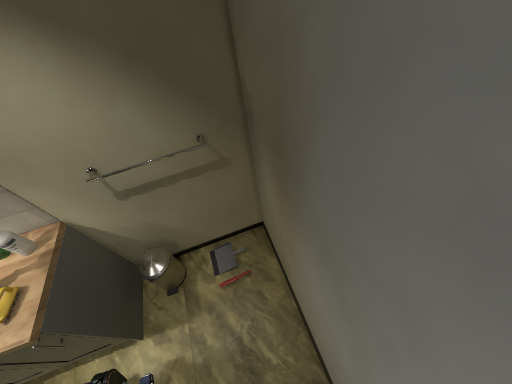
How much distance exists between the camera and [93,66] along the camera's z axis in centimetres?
78.5

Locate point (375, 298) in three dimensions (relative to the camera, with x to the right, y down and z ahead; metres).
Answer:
(0.256, 0.228, 0.457)

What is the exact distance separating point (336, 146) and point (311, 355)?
1.64 metres

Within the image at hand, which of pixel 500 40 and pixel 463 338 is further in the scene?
pixel 463 338

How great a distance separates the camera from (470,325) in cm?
25.6

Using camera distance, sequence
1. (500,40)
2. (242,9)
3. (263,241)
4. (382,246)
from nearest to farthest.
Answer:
(500,40) < (382,246) < (242,9) < (263,241)

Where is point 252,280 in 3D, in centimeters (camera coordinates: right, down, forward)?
(-3.0, 75.4, 181.3)

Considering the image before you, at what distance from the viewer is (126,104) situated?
36.06 inches

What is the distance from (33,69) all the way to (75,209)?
0.78 metres

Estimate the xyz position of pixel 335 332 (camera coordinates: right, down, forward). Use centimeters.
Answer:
(32.4, 57.3, 86.8)

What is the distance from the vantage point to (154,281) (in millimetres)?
1608

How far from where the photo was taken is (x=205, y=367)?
1.50m

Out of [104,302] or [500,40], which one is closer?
[500,40]

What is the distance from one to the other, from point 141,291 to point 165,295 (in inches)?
8.51

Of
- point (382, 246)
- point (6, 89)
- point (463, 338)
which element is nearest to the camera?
point (463, 338)

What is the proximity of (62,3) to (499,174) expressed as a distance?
1082 mm

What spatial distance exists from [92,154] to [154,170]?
0.29 metres

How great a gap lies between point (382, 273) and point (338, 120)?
0.29m

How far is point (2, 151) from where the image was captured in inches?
35.11

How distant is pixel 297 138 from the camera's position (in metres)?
0.57

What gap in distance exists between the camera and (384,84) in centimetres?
25.9

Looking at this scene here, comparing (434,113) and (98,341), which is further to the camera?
(98,341)

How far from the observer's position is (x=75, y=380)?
153.2 cm
